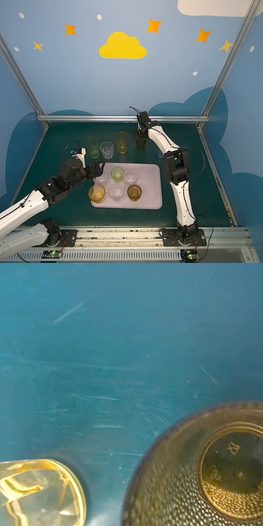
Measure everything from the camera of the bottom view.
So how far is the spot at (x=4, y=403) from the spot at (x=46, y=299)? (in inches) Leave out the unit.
2.9
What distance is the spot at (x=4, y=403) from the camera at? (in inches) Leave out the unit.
8.7
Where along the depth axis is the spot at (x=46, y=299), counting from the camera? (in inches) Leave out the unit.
8.4
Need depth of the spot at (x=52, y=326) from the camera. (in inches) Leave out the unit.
8.3
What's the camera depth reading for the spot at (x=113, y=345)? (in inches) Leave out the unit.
7.8
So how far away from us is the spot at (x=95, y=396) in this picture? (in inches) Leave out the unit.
7.9
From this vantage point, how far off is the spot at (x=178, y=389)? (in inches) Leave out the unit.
7.3
